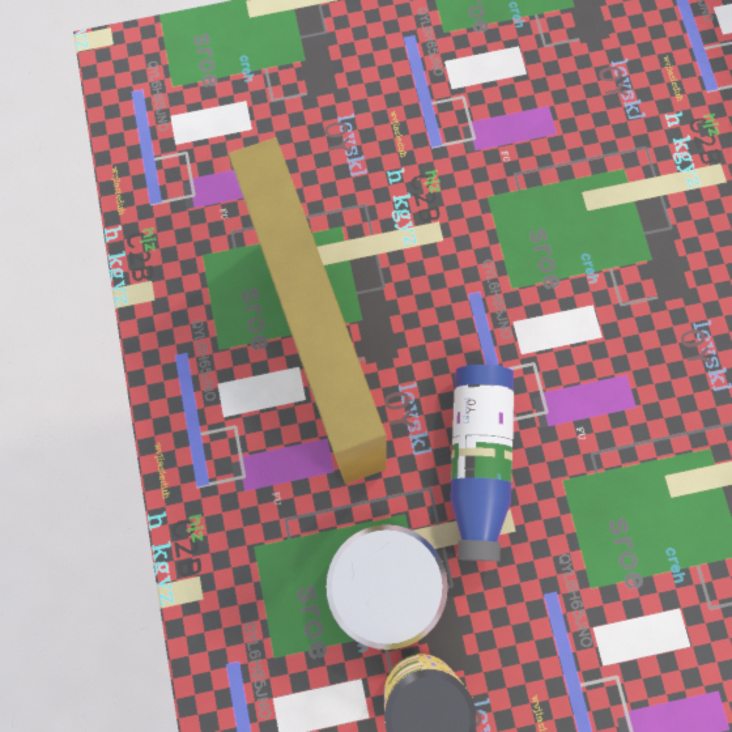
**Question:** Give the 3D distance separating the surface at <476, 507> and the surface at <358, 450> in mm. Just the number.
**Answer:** 128

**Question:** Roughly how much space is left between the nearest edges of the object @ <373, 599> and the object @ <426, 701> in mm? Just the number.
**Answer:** 9

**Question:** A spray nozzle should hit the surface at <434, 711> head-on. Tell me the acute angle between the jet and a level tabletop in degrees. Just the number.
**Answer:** 90

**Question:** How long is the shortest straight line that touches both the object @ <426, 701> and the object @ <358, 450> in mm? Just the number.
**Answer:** 132

